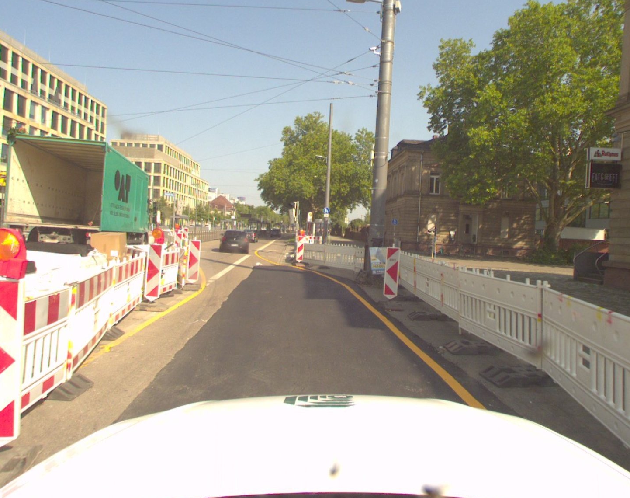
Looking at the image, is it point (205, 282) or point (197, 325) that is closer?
point (197, 325)

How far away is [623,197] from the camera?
1363 centimetres

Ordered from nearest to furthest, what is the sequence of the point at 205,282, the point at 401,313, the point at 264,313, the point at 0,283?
the point at 0,283 < the point at 264,313 < the point at 401,313 < the point at 205,282

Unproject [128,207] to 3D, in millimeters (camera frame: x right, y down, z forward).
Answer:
(-6698, -1460, 15104)

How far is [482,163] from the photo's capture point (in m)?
30.5

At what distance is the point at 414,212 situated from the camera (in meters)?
41.1

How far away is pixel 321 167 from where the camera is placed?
5461cm

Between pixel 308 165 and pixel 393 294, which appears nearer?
pixel 393 294

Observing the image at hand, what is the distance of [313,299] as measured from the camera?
9.27 metres

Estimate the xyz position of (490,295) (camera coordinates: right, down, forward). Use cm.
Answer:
(242, 63, 589)

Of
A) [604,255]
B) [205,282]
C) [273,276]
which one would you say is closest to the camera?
[205,282]

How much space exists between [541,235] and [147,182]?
37.9 metres

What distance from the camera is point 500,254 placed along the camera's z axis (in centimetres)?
4100

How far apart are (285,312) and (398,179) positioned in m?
39.4

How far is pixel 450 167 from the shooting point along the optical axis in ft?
114

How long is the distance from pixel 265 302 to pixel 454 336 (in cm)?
406

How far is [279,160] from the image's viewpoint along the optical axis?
57552 millimetres

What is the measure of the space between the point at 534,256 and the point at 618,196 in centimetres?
2195

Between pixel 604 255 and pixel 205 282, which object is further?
pixel 604 255

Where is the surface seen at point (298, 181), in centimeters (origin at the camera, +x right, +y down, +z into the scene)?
(-212, -851, 5322)

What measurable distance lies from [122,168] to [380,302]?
9.86m

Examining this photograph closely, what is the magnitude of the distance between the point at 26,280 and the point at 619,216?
1619 cm

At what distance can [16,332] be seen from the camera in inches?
108
